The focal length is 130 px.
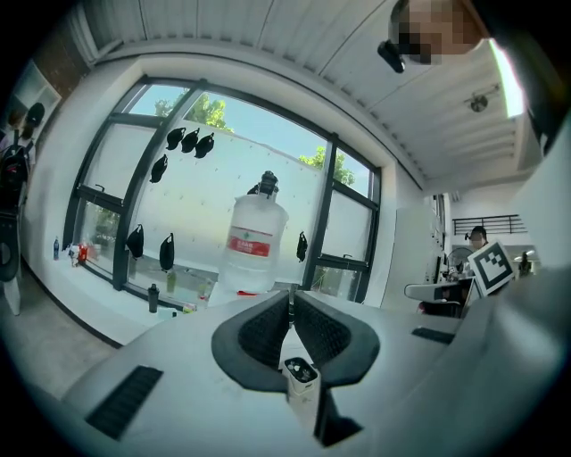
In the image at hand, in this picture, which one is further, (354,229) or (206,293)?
(354,229)

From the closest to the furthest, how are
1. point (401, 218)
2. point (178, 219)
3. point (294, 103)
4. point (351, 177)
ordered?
point (178, 219) → point (294, 103) → point (401, 218) → point (351, 177)

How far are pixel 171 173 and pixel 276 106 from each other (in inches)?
50.78

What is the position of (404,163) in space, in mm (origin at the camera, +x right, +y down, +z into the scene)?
(1831, -981, 1604)

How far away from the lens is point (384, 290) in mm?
1283

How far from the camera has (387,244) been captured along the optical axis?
1.428 meters

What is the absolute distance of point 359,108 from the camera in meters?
1.152

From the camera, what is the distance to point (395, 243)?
1.339 metres

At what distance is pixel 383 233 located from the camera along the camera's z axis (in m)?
1.522

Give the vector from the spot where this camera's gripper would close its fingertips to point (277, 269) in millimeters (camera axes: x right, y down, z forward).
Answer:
(-99, 344, 1102)

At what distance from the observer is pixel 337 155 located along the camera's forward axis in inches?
61.13

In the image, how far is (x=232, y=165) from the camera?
3.564 ft

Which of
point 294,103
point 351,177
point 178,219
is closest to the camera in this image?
point 178,219

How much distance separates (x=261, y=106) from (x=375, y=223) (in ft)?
6.586

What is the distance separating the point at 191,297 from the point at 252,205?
1016 mm

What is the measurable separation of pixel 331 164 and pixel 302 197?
1.728 ft

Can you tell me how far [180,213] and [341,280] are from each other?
181.0 centimetres

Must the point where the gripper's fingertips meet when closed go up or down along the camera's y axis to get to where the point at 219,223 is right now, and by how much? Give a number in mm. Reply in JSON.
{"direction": "up", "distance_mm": 75}

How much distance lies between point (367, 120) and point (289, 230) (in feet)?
5.161

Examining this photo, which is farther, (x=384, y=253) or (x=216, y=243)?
(x=384, y=253)

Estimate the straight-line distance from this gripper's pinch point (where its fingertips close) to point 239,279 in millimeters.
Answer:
501

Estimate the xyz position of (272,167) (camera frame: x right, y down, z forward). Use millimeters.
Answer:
(-145, -566, 1226)

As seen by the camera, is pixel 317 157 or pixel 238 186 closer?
pixel 238 186

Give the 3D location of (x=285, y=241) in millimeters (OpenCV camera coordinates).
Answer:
(-25, 142, 1247)

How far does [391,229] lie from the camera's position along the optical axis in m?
1.430

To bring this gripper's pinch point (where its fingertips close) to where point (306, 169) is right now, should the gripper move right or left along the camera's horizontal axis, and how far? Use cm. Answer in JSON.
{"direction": "right", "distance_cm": 19.2}

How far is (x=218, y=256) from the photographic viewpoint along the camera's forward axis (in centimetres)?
102.3
